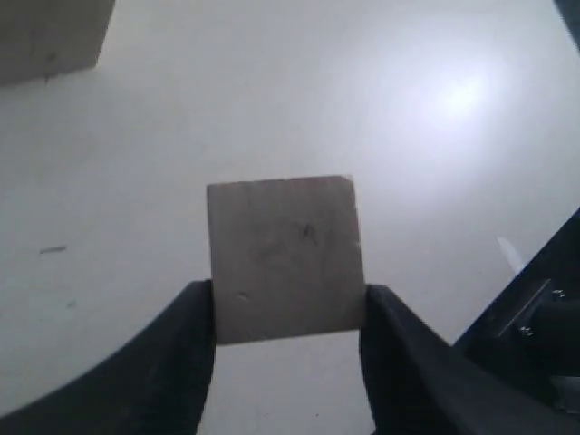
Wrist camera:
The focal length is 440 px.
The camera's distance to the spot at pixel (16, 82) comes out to 27 cm.
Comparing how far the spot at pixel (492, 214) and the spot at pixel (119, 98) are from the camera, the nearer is the spot at pixel (119, 98).
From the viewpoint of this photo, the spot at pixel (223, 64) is 35 cm away.
